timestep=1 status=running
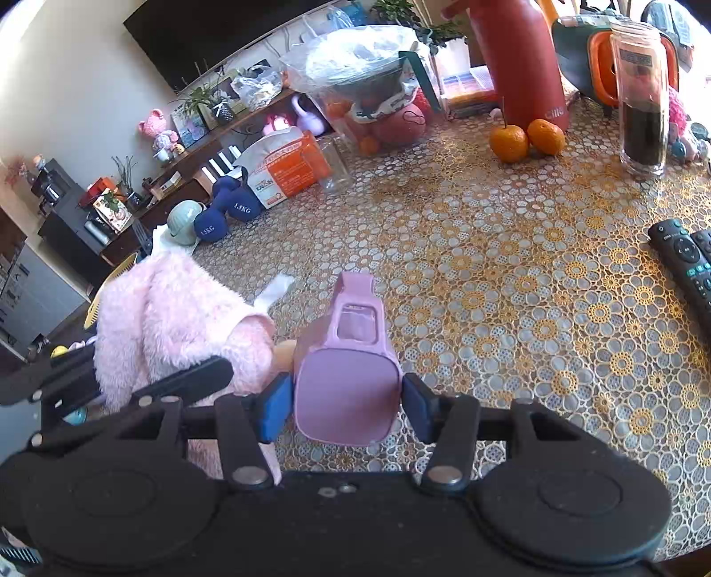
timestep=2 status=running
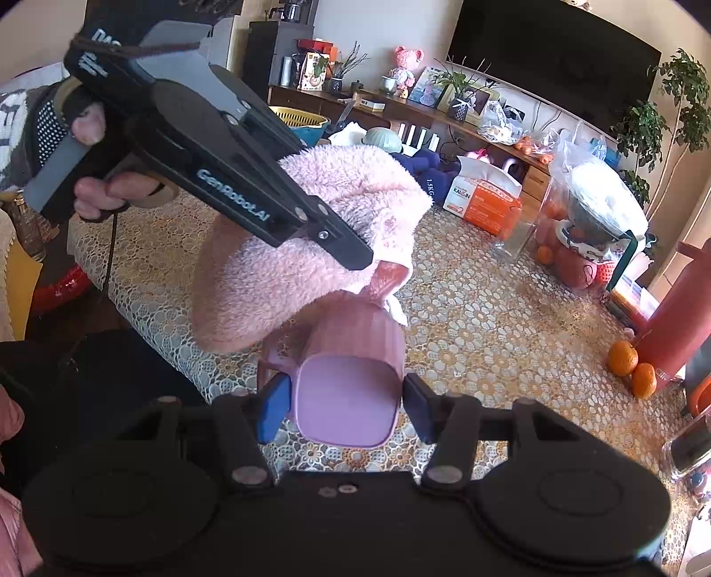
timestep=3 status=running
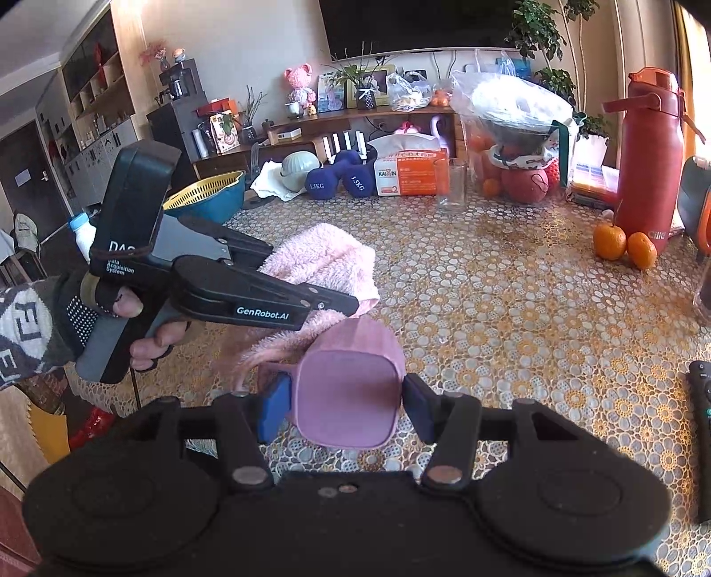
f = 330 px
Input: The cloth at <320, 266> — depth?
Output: 24.9 cm
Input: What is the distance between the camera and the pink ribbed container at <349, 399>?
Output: 13.8 cm
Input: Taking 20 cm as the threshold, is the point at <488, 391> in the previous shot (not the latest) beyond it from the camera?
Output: yes
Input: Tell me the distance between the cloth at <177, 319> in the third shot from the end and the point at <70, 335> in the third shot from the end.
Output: 349.0 cm
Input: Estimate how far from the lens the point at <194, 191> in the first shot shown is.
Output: 177.8 cm
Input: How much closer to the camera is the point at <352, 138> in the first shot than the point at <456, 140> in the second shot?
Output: 130.5 cm
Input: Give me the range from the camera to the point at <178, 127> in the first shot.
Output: 170.7 cm
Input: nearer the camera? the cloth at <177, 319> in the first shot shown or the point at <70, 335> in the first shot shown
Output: the cloth at <177, 319> in the first shot shown
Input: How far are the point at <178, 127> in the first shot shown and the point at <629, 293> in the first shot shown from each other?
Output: 230.1 cm
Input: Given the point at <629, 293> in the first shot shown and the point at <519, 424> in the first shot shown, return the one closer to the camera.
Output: the point at <519, 424> in the first shot shown
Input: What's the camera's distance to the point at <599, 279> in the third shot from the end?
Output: 21.7 cm
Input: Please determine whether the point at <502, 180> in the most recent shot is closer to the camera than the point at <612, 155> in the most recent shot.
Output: yes
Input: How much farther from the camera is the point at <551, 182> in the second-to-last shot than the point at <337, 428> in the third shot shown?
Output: 33.6 cm
